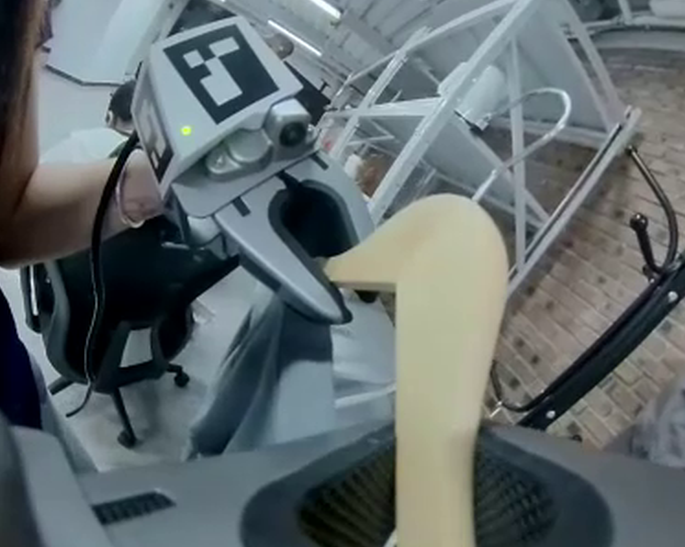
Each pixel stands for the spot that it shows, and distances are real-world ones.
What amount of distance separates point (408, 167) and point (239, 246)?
535 millimetres

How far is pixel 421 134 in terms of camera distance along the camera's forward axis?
0.564 metres

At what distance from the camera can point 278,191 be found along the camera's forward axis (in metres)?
0.176

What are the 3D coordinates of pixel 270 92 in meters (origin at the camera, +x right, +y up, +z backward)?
(-0.048, 0.104, -0.154)

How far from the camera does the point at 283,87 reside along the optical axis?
158 millimetres

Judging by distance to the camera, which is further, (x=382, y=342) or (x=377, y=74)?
(x=377, y=74)

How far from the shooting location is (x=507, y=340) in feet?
2.898

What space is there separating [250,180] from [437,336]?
0.141m

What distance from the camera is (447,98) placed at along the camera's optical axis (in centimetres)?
52.1

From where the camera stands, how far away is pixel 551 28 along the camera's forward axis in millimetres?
461

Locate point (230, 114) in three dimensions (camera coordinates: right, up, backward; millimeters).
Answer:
(-64, 83, -143)

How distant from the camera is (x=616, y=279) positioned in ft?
1.895

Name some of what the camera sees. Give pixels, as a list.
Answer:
- hanger (437, 393)

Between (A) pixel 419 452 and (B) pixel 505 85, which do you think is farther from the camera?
(B) pixel 505 85

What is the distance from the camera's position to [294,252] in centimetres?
16.7

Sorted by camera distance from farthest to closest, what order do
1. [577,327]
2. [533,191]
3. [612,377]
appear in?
[533,191] > [577,327] > [612,377]

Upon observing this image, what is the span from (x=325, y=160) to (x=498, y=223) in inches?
45.76

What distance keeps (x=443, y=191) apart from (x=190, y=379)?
165.7 centimetres
